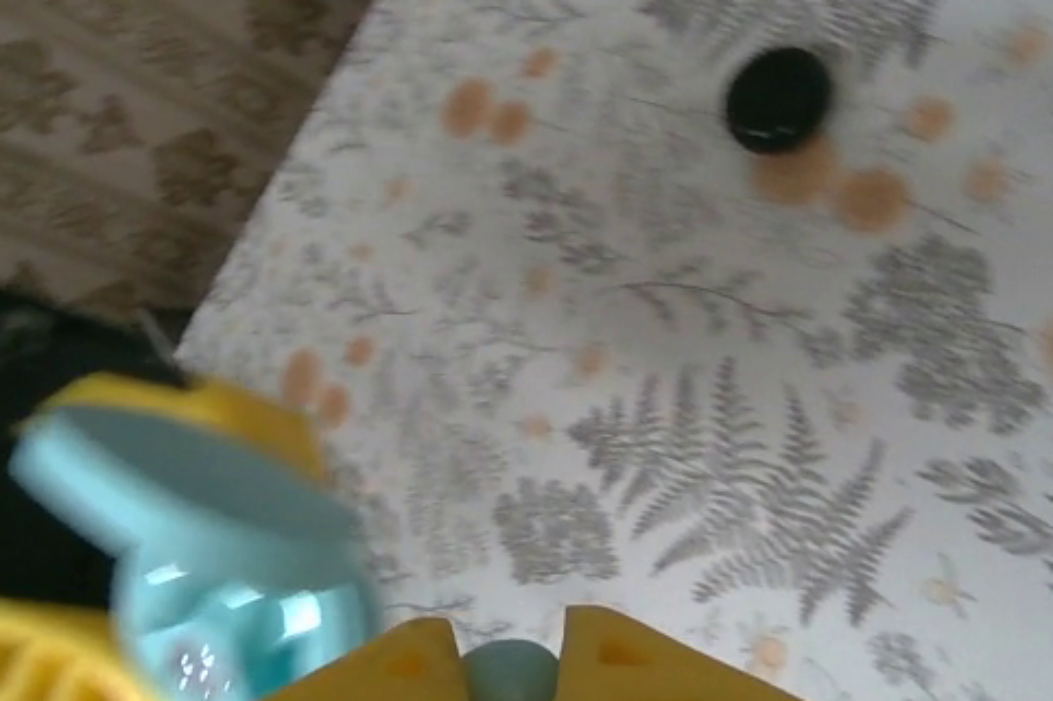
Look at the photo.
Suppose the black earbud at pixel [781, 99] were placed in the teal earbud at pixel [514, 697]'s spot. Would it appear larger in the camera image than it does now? yes
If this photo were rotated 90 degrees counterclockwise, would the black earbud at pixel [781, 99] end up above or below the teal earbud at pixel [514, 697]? above
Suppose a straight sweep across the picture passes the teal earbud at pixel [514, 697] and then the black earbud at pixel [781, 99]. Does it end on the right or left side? right
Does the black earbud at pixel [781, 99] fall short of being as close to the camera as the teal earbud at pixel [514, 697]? yes
